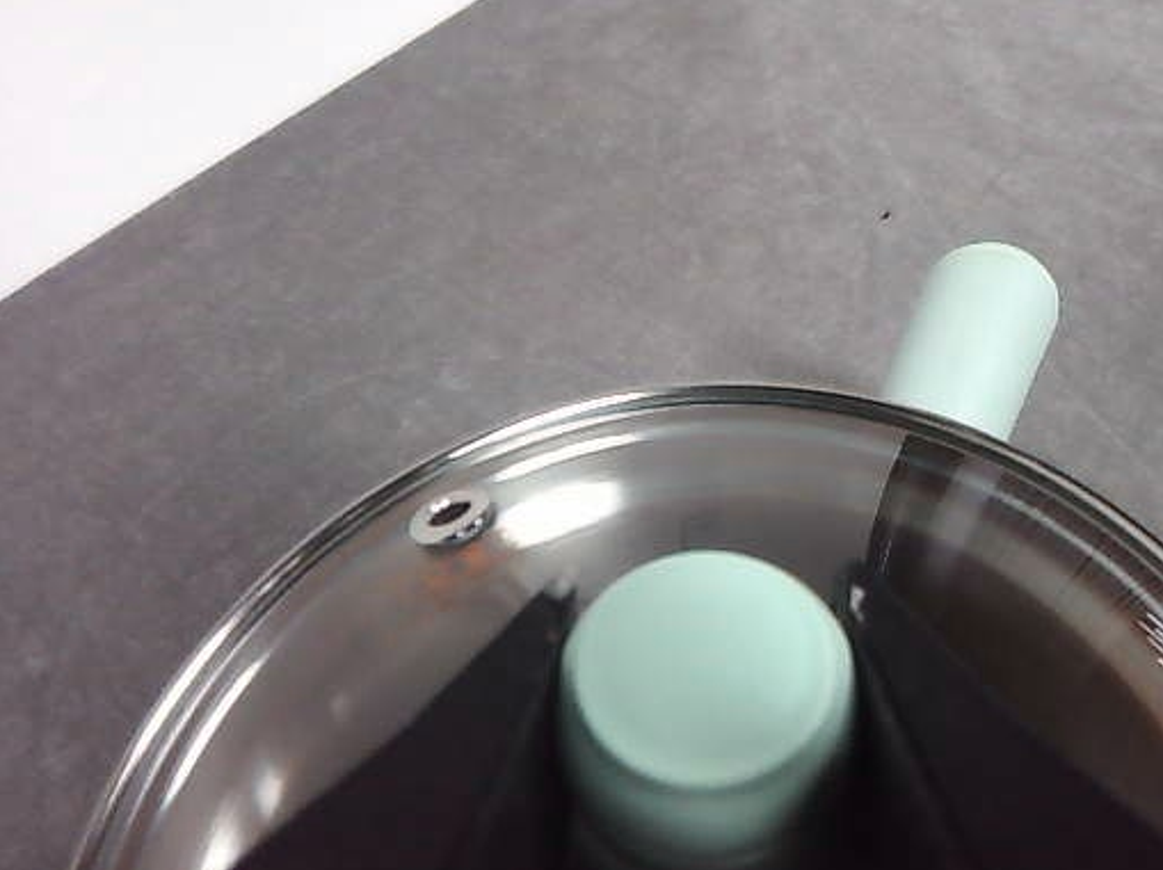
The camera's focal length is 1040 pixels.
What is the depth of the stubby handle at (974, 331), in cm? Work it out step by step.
Actual span: about 2.9 cm
Edges: (915, 308), (1040, 358)
Span in the image = sqrt((1040 - 915)^2 + (358 - 308)^2) = 135 px
Distance = focal length * actual span / span in the image = 1040 * 2.9 / 135 = 22.3 cm
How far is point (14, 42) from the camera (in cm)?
40.4
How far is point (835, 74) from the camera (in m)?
0.514
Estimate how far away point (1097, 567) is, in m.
0.168
